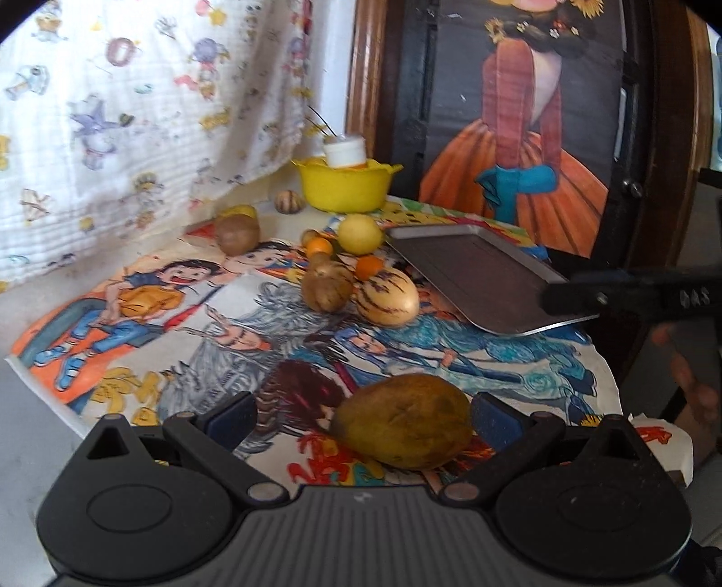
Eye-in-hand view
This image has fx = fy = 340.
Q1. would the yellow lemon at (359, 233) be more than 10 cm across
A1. no

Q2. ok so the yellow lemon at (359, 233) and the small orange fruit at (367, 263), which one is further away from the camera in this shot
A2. The yellow lemon is the farther one.

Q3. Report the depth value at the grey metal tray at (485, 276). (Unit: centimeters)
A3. Estimated at 41.8 cm.

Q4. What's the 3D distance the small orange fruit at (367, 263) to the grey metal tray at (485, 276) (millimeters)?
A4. Around 164 mm, point to point.

